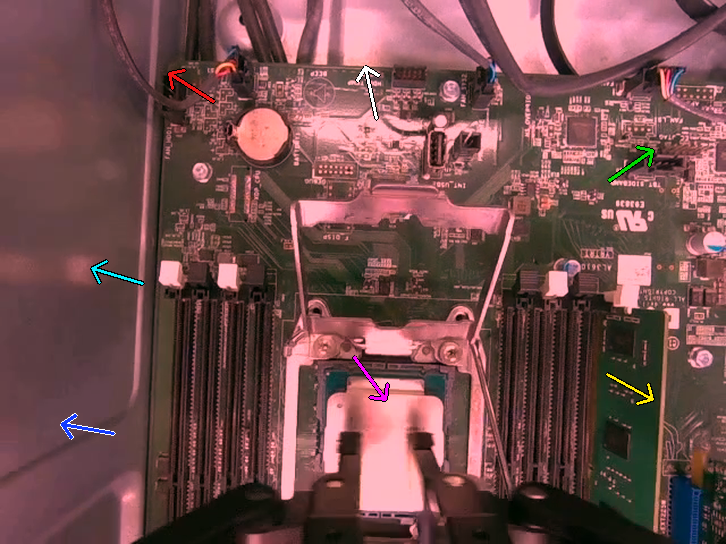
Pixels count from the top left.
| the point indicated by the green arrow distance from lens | 17.3 cm |
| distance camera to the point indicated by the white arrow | 17.4 cm |
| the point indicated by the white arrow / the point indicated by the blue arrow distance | 15.9 cm |
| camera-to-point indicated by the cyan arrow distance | 13.8 cm |
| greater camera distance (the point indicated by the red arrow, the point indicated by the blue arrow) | the point indicated by the red arrow |
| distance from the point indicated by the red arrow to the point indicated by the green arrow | 18.8 cm |
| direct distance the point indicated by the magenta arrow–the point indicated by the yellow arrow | 8.6 cm |
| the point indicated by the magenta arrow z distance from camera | 16.2 cm |
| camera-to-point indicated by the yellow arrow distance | 14.0 cm |
